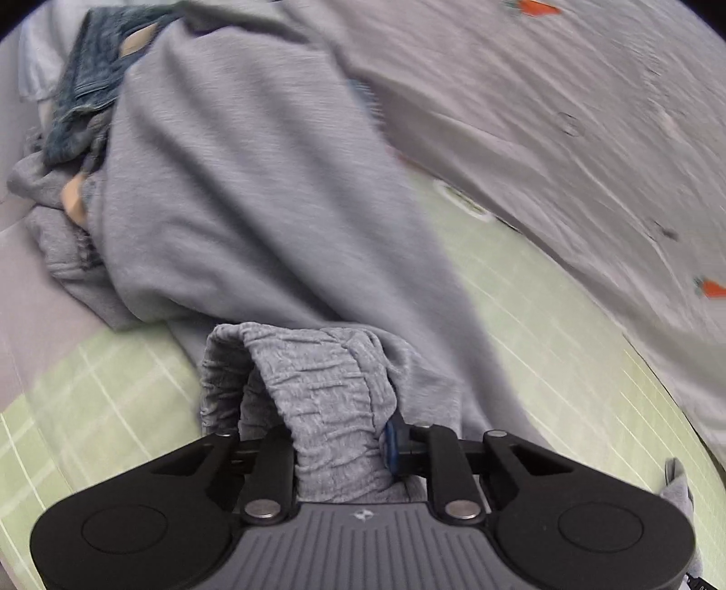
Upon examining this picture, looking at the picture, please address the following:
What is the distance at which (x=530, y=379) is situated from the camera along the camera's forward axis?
32.2 centimetres

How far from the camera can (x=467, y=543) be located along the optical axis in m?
0.049

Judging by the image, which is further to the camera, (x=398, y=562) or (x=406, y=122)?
(x=406, y=122)

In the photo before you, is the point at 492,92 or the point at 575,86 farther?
the point at 492,92

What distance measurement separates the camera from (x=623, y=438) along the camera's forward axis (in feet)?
1.045

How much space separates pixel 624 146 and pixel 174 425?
1.858 ft

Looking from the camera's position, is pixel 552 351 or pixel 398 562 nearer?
pixel 398 562

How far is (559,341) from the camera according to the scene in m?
0.372

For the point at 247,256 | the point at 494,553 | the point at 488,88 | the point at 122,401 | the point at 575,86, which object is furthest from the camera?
the point at 488,88

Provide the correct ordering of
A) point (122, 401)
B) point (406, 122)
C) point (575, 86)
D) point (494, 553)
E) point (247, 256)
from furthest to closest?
point (406, 122) > point (575, 86) > point (122, 401) > point (247, 256) > point (494, 553)

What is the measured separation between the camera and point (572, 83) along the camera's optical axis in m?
0.288

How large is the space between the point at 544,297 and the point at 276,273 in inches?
14.99

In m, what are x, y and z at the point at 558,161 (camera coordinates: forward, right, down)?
(0.365, 0.270, -0.227)

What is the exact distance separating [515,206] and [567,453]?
0.343 metres

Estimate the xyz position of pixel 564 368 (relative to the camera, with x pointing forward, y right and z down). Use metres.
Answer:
(0.349, 0.241, 0.049)

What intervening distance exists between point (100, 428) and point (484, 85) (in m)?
0.586

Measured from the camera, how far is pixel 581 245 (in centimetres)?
39.0

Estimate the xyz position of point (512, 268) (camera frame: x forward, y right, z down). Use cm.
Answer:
(42.4, 20.4, -8.0)

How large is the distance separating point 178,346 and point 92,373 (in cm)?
7.9

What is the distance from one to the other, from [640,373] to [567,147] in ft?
1.167

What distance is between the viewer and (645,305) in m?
0.347

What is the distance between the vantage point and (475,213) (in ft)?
1.549

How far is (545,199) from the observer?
0.404 metres
